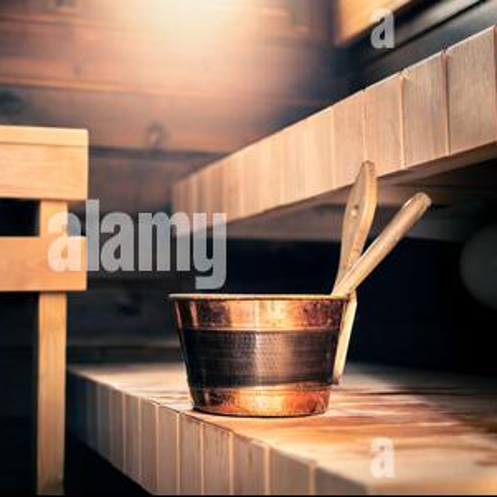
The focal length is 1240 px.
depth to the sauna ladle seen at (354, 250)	6.3 ft
